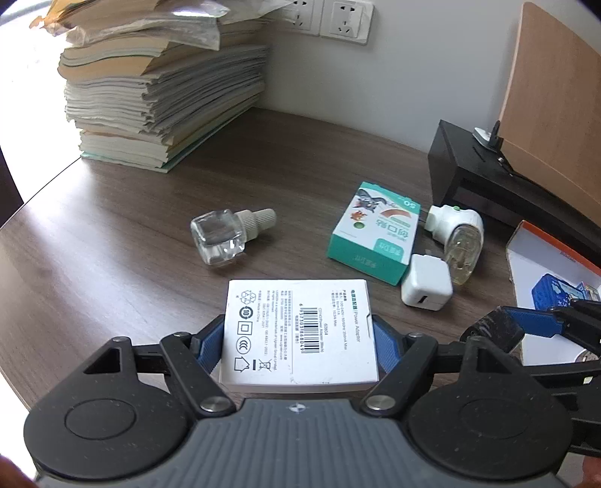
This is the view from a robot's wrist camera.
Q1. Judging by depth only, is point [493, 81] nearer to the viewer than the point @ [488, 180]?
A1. no

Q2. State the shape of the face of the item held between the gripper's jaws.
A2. Its face is rectangular.

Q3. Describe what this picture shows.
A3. A black gripper holds a printed box over a dark wooden table with small bottles, a teal and white box, a white charger and a tall stack of papers.

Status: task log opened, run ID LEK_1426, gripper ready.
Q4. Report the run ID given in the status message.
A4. The run ID is LEK_1426.

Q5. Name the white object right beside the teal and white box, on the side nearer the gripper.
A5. A white power adapter is next to the teal and white box.

